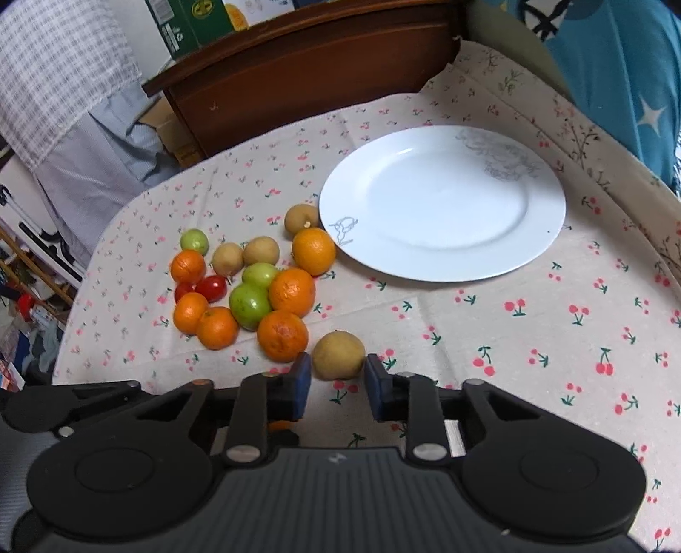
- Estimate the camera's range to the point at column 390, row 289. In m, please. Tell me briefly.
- Its depth is about 0.208 m.
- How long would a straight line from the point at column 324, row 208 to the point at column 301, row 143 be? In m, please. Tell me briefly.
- Around 0.166 m, point to point.
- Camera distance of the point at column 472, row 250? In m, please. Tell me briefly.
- Its depth is about 0.198 m.
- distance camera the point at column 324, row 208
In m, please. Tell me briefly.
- About 0.256 m from the camera.
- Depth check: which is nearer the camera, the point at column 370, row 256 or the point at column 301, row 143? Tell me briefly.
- The point at column 370, row 256 is closest.
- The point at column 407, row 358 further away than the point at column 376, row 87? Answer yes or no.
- No
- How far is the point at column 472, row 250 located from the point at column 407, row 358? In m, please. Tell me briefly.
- My estimate is 0.086 m.
